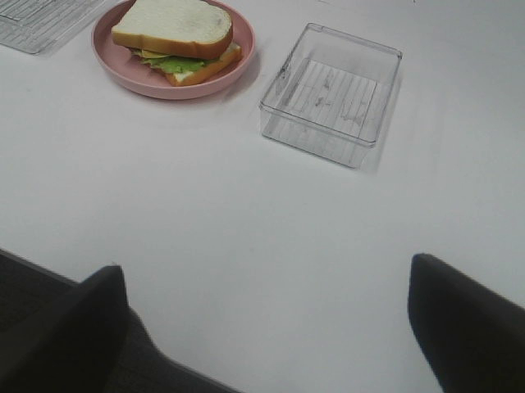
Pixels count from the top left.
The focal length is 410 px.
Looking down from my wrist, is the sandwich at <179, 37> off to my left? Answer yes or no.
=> Yes.
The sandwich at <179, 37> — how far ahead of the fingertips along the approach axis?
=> About 41.5 centimetres.
